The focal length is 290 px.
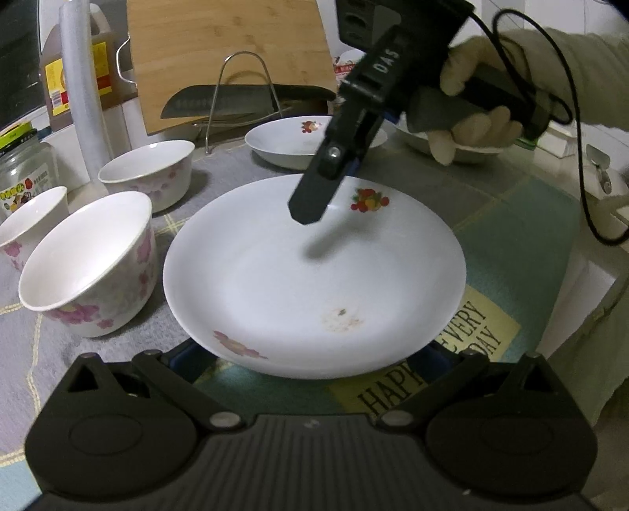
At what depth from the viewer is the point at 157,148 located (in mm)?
292

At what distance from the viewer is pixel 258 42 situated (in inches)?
14.82

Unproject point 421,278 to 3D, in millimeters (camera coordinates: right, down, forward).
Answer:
(65, 8, 164)

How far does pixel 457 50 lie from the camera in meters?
0.14

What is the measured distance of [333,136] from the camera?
0.413ft

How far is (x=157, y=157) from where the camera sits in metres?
0.29

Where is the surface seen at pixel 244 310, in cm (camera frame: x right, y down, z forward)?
(-3.8, 2.6, 16.1)

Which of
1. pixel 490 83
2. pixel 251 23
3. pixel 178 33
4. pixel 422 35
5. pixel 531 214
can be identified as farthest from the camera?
pixel 251 23

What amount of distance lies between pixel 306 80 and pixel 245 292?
43.6 cm

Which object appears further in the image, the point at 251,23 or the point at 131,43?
the point at 251,23

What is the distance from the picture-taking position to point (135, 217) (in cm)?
17.0

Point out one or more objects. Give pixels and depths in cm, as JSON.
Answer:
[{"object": "dark knife blade", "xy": [236, 102], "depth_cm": 38.6}]

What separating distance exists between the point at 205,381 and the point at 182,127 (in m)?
0.44

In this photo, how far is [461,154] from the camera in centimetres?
33.2

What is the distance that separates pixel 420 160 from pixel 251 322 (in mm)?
322

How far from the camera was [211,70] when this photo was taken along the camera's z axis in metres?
0.35

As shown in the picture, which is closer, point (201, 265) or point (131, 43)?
point (201, 265)
